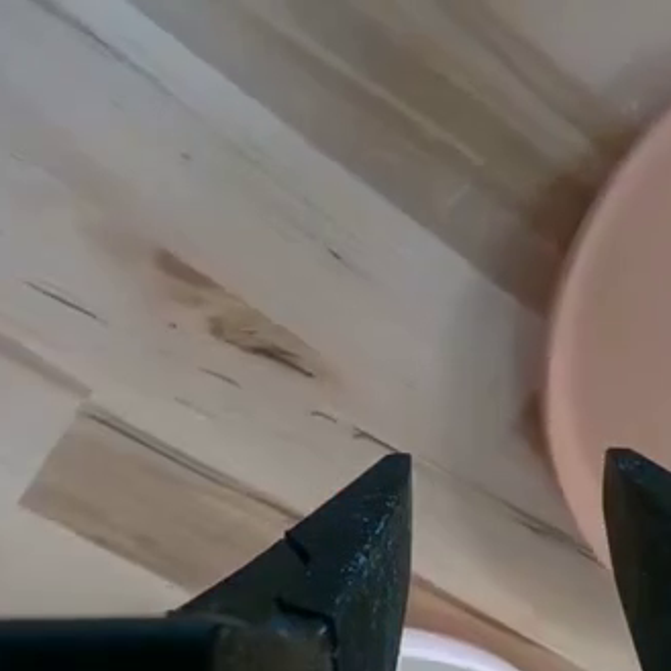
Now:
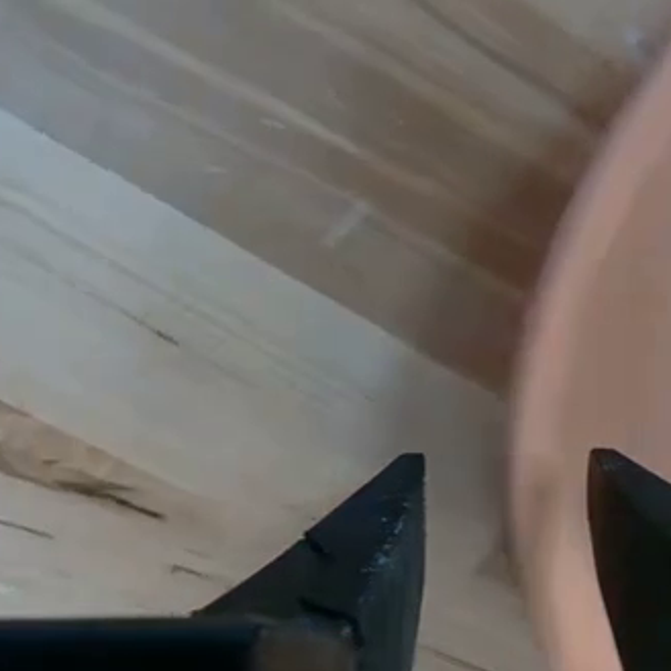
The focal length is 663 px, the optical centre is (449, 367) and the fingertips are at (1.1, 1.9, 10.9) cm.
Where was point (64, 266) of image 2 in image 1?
[279, 204]
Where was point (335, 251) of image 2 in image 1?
[448, 212]
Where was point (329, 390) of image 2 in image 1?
[430, 298]
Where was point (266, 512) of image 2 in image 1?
[381, 379]
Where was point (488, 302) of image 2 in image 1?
[535, 254]
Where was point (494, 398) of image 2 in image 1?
[535, 316]
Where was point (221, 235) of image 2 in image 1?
[381, 195]
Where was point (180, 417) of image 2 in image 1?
[337, 308]
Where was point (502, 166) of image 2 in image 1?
[549, 170]
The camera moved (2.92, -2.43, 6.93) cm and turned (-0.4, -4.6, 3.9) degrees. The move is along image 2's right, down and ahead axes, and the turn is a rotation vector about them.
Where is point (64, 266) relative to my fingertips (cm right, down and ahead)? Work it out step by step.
Same point in image 1: (279, 204)
Lens distortion: small
Without the rotation = (279, 204) rotated by (0.4, 4.6, -3.9) degrees = (324, 212)
Parallax in x = 324 − 64 = 260 px
Pixels from centre = 324 − 449 = -125 px
Depth = (focal length × move right − pixels from centre × move ahead) / parallax = (663 × 2.92 − (-125) × 6.93) / 260 = (1935.96 − (-866.25)) / 260 = 2802.21 / 260 = 10.8 cm
Right of the camera = (x − centre x) × depth / focal length = (64 − 449) × 10.8 / 663 = -6.3 cm
Down from the camera = (y − centre y) × depth / focal length = (266 − 367) × 10.8 / 663 = -1.6 cm
From the fingertips = (right, down, depth) − fingertips = (-6.3, -1.6, 10.8) − (1.1, 1.9, 10.9) = (-7.4, -3.5, -0.1) cm
Between the fingers? no
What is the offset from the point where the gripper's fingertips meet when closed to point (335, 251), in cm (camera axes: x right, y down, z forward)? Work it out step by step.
Same point in image 1: (448, 212)
Lens distortion: small
Without the rotation = (448, 212) rotated by (0.4, 4.6, -3.9) degrees = (491, 205)
Parallax in x = 491 − 335 = 156 px
Pixels from centre = 491 − 449 = 42 px
Depth = (focal length × move right − pixels from centre × move ahead) / parallax = (663 × 2.92 − 42 × 6.93) / 156 = (1935.96 − 291.06) / 156 = 1644.9 / 156 = 10.5 cm
Right of the camera = (x − centre x) × depth / focal length = (335 − 449) × 10.5 / 663 = -1.8 cm
Down from the camera = (y − centre y) × depth / focal length = (251 − 367) × 10.5 / 663 = -1.8 cm
From the fingertips = (right, down, depth) − fingertips = (-1.8, -1.8, 10.5) − (1.1, 1.9, 10.9) = (-2.9, -3.7, -0.4) cm
Between the fingers? no
